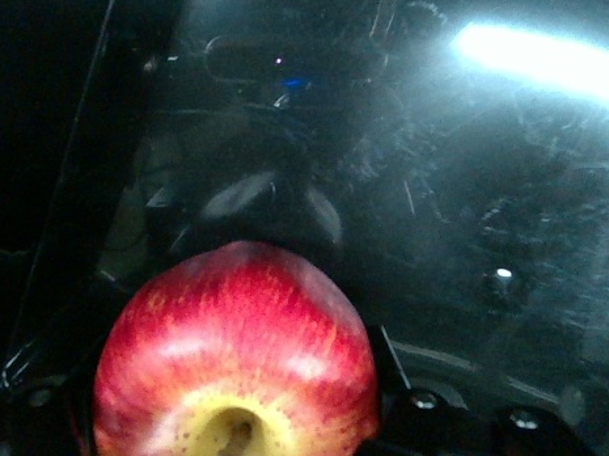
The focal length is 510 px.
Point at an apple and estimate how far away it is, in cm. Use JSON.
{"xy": [233, 363], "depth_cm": 10.5}
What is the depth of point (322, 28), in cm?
15.4
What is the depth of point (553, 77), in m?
0.15
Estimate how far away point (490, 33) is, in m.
0.15
